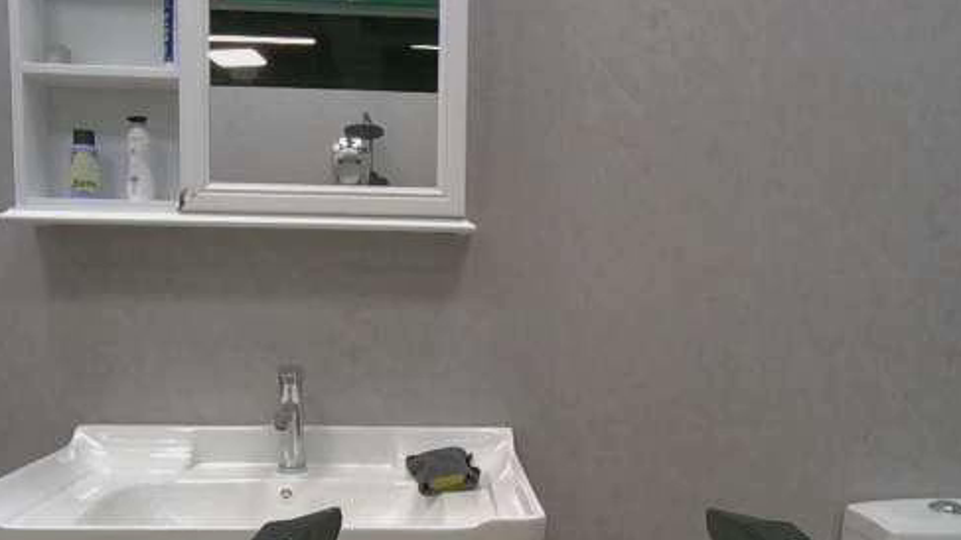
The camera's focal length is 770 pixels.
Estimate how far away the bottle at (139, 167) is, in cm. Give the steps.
Real size ~ 13.9 cm
Opposite edges: (139, 117), (139, 202)
Size in the image = 202 - 117 = 85 px
Depth = focal length * real size / size in the image = 770 * 13.9 / 85 = 125.9 cm
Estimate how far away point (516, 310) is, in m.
1.090
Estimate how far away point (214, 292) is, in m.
1.307
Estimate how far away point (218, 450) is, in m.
1.342
